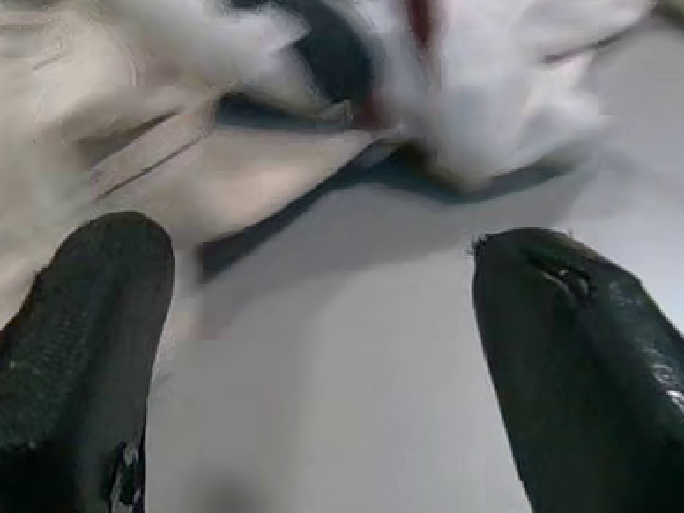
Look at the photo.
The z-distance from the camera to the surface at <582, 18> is 15.6 inches.
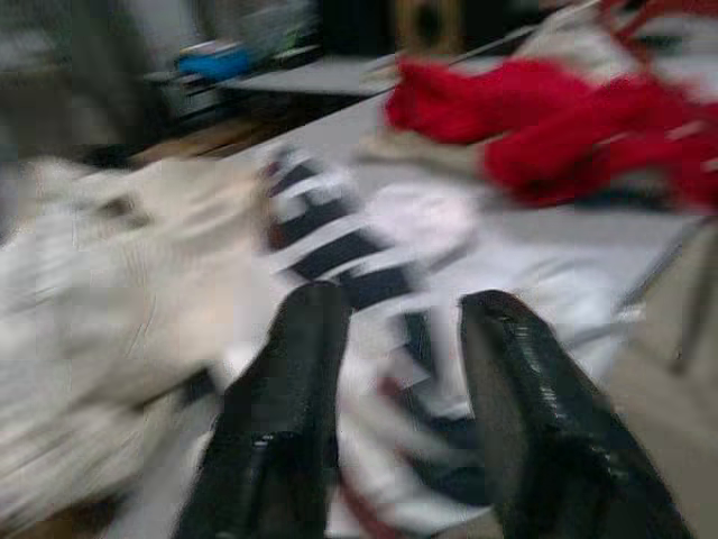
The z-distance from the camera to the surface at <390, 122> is 27.7 inches.
